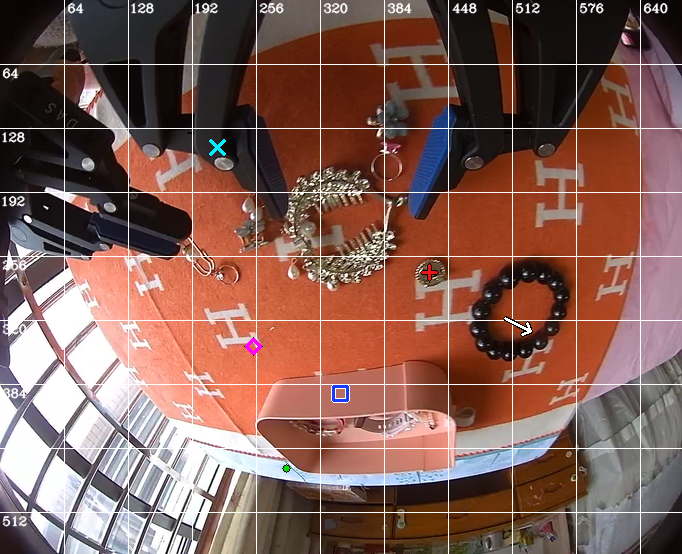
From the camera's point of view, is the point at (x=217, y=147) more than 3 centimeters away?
Yes.

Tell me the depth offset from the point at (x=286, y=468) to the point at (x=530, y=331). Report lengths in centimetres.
-19.5 centimeters.

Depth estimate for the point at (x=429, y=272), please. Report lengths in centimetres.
16.1 centimeters.

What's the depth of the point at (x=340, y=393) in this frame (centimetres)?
19.9 centimeters.

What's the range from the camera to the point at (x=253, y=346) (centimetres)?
21.8 centimeters.

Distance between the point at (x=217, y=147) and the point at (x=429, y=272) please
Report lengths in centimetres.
13.8 centimeters.

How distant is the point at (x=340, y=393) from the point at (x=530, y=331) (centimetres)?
16.7 centimeters.

